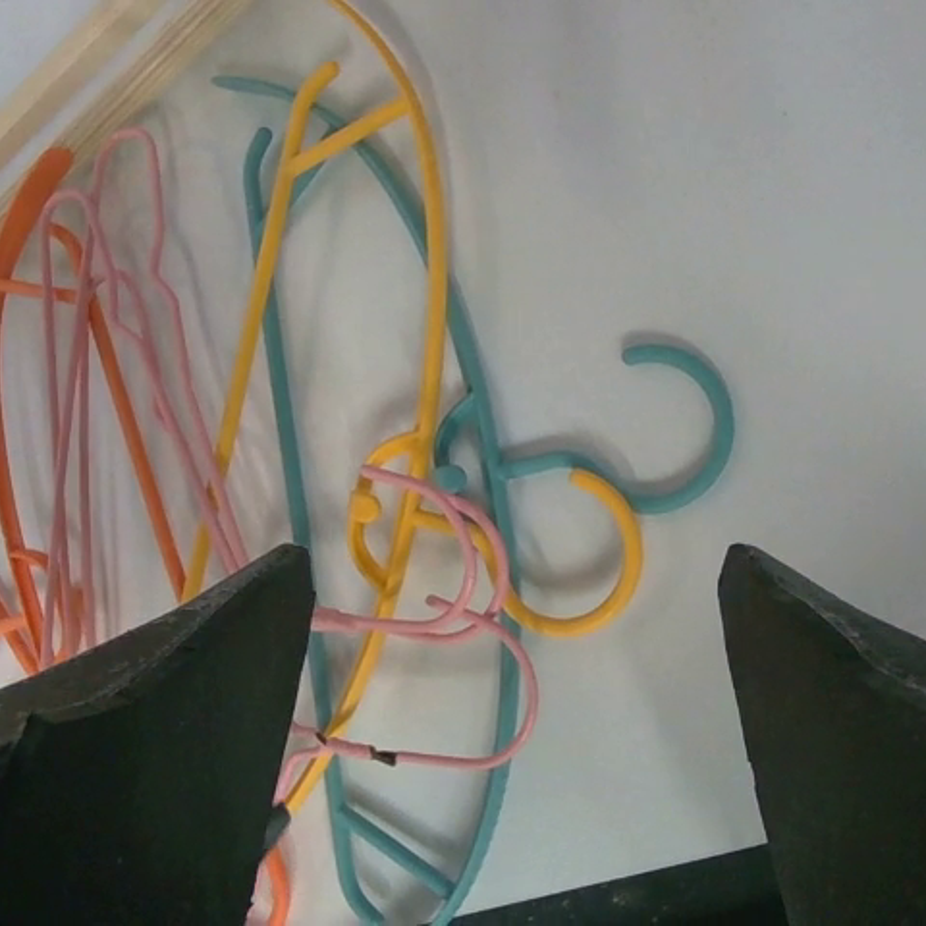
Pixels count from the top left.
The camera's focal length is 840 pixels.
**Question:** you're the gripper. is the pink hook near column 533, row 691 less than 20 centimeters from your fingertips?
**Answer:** Yes

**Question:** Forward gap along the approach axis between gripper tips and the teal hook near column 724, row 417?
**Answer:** 11.0 centimeters

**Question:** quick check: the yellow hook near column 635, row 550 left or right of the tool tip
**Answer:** Right

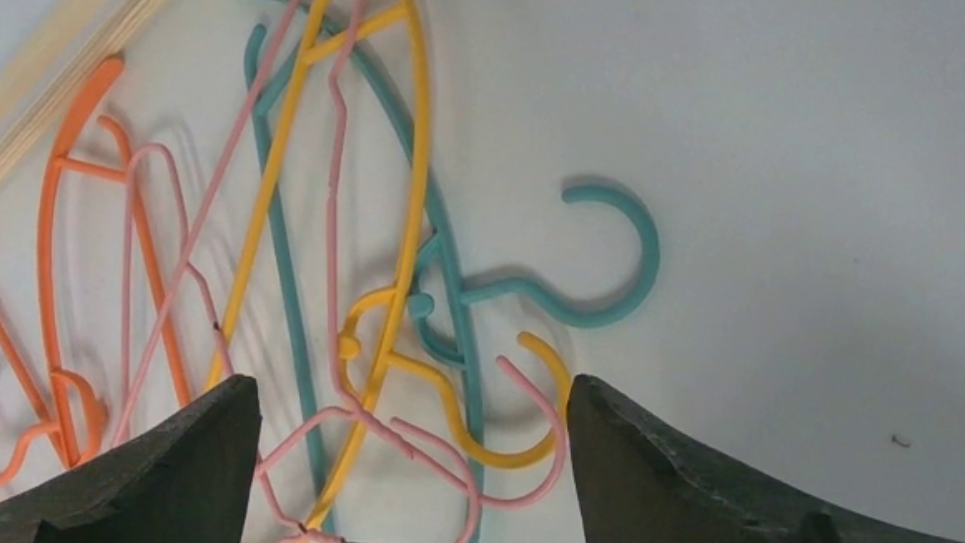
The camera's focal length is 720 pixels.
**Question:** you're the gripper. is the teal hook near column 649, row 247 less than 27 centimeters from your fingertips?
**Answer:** Yes

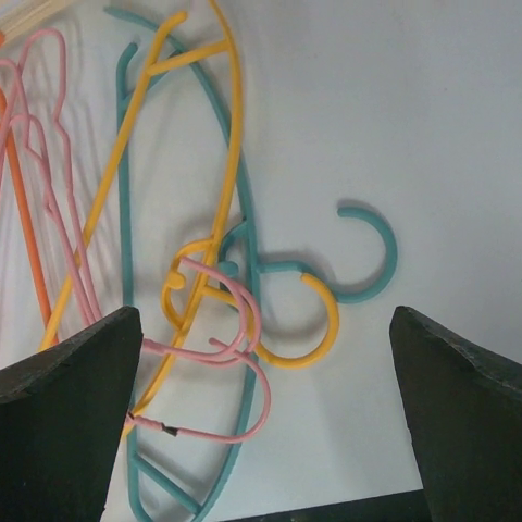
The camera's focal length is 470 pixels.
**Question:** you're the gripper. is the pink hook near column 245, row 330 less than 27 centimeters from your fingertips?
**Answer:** Yes

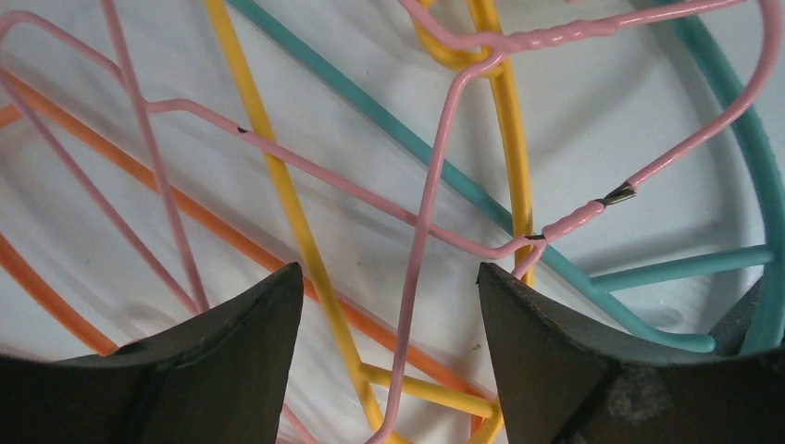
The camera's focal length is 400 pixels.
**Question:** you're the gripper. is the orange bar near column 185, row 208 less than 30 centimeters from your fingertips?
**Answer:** Yes

